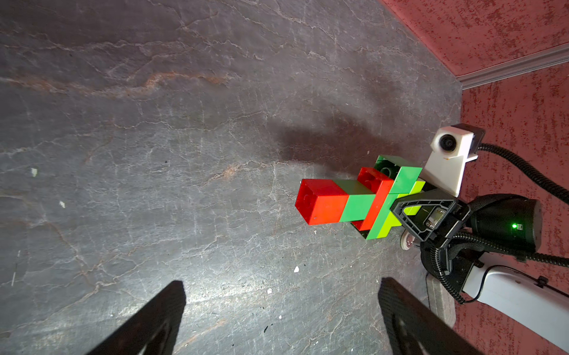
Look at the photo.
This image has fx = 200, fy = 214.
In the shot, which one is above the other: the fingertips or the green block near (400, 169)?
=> the green block near (400, 169)
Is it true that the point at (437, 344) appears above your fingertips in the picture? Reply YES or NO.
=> NO
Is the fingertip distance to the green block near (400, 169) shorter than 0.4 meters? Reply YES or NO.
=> YES
